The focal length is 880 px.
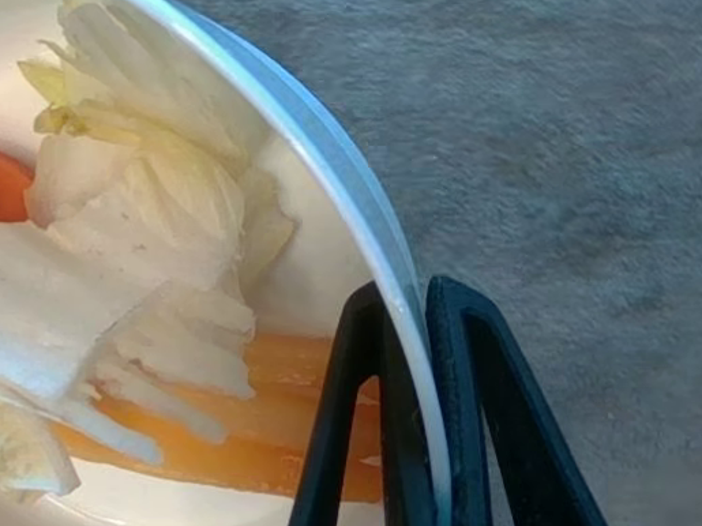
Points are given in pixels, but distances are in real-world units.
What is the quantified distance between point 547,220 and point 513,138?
73 mm

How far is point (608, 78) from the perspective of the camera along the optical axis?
2.288ft

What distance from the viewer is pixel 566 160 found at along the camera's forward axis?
28.10 inches

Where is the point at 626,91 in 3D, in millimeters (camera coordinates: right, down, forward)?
(216, -133, 698)

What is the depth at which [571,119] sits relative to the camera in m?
0.707

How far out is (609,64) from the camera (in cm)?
69.5

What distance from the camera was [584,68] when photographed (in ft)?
2.289

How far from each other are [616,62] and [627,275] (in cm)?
17.2

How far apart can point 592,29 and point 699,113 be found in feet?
0.354

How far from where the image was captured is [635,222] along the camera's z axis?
71.7cm

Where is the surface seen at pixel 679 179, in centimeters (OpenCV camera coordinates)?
(26.3, -6.6, 70.7)

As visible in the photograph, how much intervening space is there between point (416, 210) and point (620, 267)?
0.177 m

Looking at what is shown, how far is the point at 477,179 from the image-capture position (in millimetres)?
724

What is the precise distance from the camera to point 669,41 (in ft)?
2.253

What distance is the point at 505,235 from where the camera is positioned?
0.731 metres

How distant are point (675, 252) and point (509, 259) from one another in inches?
5.31

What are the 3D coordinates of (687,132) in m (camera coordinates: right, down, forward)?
(0.266, -0.102, 0.699)
